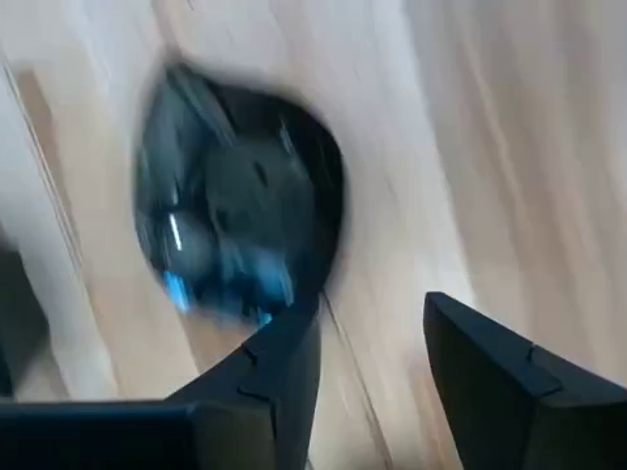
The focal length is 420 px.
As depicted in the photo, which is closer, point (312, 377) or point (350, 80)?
point (312, 377)

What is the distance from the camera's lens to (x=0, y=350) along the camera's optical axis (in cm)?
20.0

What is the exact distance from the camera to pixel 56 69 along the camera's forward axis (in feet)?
0.65

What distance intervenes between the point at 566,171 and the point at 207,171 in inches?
4.91

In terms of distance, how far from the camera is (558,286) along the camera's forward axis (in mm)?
144

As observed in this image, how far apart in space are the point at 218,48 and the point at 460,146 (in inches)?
3.99

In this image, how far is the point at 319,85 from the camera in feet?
0.52

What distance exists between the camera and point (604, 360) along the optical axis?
0.14 meters

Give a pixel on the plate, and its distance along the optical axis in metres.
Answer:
[239,208], 0.155 metres

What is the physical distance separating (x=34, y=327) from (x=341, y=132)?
18.8 centimetres

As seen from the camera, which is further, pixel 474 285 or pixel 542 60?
pixel 474 285

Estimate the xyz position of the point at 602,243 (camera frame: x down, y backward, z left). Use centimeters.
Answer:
(0.3, -13.7, -9.8)

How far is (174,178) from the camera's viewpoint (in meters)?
0.16

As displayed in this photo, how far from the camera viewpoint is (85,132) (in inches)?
7.81

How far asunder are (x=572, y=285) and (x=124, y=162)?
0.19 m

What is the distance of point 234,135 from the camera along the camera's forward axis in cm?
15.0

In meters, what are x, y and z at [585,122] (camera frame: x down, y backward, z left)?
(-0.037, -0.131, -0.089)

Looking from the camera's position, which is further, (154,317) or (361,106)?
(154,317)
